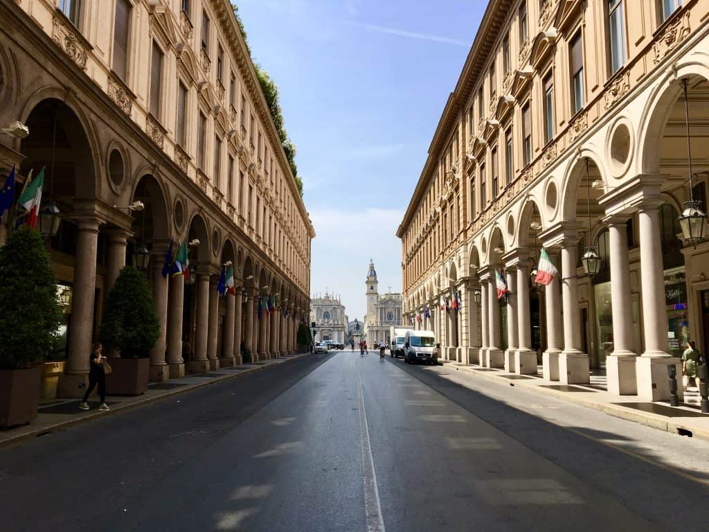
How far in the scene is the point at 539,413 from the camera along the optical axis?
14.0 metres

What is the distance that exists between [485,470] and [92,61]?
49.1 ft

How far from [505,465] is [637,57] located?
13.0 metres

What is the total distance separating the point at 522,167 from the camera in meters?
26.7

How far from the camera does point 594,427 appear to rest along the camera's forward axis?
1171 centimetres

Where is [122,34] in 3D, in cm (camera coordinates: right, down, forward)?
(-756, -752, 1833)

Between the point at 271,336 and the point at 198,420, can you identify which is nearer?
the point at 198,420

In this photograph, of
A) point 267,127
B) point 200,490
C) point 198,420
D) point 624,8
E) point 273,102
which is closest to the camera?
point 200,490

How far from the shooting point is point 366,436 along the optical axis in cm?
1031

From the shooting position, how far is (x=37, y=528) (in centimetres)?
539

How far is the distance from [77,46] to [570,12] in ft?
54.3

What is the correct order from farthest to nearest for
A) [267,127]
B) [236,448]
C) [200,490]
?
1. [267,127]
2. [236,448]
3. [200,490]

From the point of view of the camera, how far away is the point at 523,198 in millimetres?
26125

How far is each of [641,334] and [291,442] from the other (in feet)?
67.2

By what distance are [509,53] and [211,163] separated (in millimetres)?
16588

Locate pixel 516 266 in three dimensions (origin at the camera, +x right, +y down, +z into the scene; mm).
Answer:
(7756, 17, 27016)

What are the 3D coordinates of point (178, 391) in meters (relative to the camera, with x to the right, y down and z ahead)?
(-5.67, 4.04, 18.11)

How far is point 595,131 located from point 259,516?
1693 cm

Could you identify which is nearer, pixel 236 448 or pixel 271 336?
pixel 236 448

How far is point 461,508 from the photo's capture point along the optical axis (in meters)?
5.98

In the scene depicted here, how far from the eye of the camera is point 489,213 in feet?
108

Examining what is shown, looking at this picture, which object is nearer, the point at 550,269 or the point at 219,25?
the point at 550,269

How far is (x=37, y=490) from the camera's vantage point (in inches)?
265
